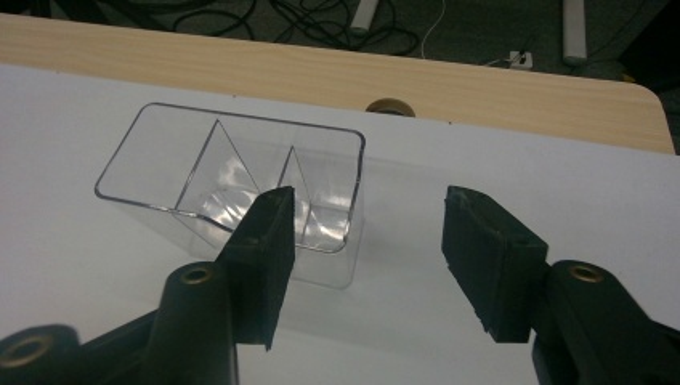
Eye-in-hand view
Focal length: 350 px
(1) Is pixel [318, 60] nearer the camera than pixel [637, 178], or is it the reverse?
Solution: Pixel [637, 178]
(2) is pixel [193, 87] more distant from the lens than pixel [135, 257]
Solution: Yes
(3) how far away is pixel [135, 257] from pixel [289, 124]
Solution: Approximately 178 mm
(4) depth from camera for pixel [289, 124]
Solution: Approximately 180 mm
